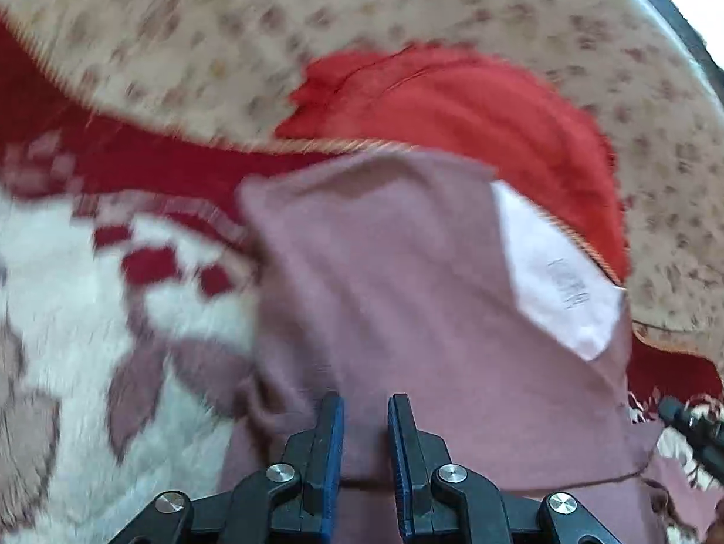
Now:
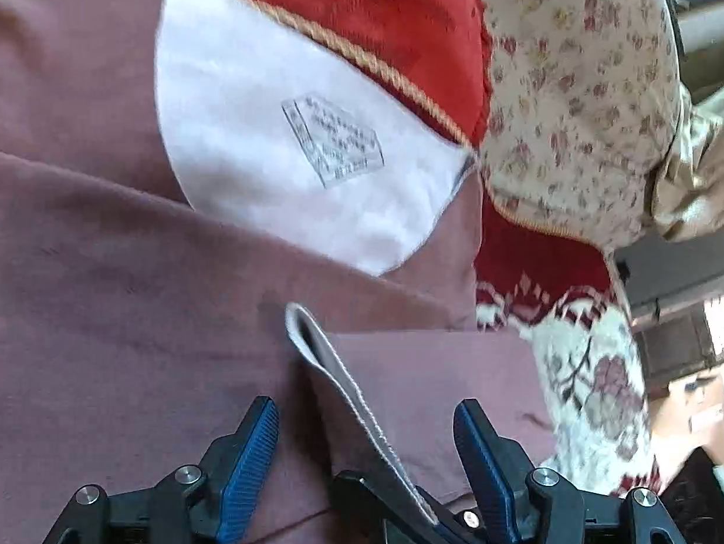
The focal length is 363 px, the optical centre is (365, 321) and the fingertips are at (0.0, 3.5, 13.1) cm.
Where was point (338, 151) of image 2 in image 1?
[570, 291]
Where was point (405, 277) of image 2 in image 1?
[601, 365]
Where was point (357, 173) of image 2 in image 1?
[577, 303]
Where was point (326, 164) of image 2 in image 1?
[566, 298]
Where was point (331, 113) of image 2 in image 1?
[566, 269]
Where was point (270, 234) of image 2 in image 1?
[548, 330]
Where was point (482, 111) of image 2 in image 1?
[624, 260]
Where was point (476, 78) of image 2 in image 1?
[619, 237]
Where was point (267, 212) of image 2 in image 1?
[547, 319]
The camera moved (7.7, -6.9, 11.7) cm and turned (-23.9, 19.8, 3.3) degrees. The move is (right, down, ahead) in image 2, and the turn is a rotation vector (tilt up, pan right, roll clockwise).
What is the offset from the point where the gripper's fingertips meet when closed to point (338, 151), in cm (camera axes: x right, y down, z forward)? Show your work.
In image 1: (570, 291)
Lens distortion: too large to triangulate
Estimated depth: about 13.8 cm
Right of the camera: about -1.1 cm
Down from the camera: about -7.0 cm
Offset = (right, down, depth) - fingertips = (-1.1, -7.0, 13.8) - (0.0, 3.5, 13.1) = (-1.1, -10.5, 0.7) cm
Would closing now pinch that exact spot? no
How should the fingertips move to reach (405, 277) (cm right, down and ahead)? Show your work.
In image 1: (601, 365)
Lens distortion: too large to triangulate
Estimated depth: about 19.0 cm
Right of the camera = (x - centre x) * depth / focal length = (405 - 365) * 19.0 / 363 = 2.1 cm
Down from the camera = (y - centre y) * depth / focal length = (277 - 321) * 19.0 / 363 = -2.3 cm
Offset = (right, down, depth) - fingertips = (2.1, -2.3, 19.0) - (0.0, 3.5, 13.1) = (2.1, -5.8, 5.9) cm
Would closing now pinch that exact spot? no
